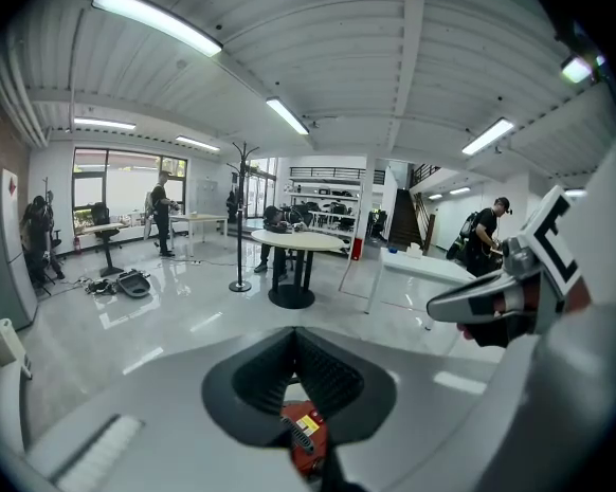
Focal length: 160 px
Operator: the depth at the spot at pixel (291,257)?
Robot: Around 2.72 meters.
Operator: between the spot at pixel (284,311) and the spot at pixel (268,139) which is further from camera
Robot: The spot at pixel (268,139).
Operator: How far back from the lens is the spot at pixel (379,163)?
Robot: Around 6.13 meters.
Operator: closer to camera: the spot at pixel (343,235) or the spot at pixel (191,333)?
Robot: The spot at pixel (191,333).
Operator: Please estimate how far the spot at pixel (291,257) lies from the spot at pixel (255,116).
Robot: Around 2.74 meters.
